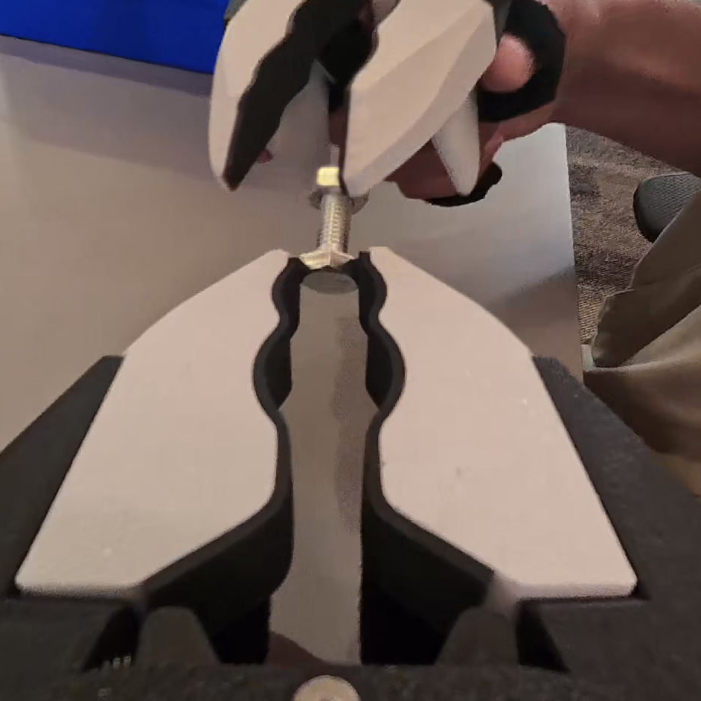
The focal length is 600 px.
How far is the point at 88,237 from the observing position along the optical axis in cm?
29.6

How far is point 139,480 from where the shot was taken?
0.07m

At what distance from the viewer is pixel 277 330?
10.0 centimetres

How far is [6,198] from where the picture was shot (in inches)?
12.17

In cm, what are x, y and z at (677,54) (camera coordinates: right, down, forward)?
(15.4, -14.1, 27.7)

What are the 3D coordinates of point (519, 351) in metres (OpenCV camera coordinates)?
(0.027, 0.000, 0.097)

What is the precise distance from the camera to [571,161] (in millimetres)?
1675

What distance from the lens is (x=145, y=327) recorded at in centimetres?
26.4

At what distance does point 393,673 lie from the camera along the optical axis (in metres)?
0.06

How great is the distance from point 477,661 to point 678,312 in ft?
1.12

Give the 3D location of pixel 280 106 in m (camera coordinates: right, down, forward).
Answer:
(-0.020, -0.068, 0.159)

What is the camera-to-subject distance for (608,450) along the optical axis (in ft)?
0.26

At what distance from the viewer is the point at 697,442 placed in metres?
0.28
